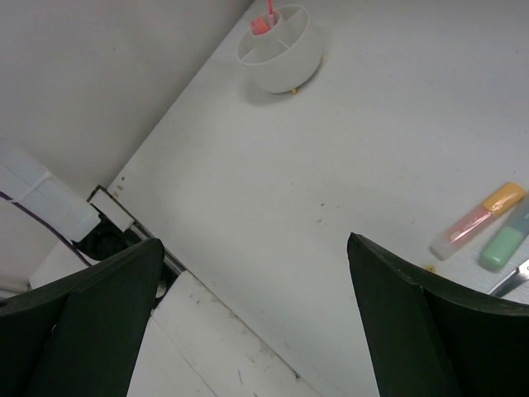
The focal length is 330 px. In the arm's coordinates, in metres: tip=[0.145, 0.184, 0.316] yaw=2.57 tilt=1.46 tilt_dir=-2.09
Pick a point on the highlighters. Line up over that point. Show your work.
Highlighters: at (479, 219)
Where the gripper would land: (383, 343)
Gap right in the picture: about 0.135 m
Gap up in the picture: about 0.119 m
Picture right, in the arm's axes = (cos(yaw), sin(yaw)) = (cos(2.57), sin(2.57)) = (-0.841, 0.541)
Picture up, in the arm's axes = (-sin(yaw), cos(yaw)) = (-0.541, -0.841)
Move = gap right * picture right + gap up * picture up = 0.135 * (-0.841, 0.541) + 0.119 * (-0.541, -0.841) = (-0.178, -0.027) m
New position = tip + move = (0.145, 0.184) + (-0.178, -0.027) = (-0.033, 0.157) m
Distance to move = sqrt((-0.178)^2 + (-0.027)^2) = 0.180 m
Lined up to begin with (within 0.02 m)? 0.180 >= 0.02, so no
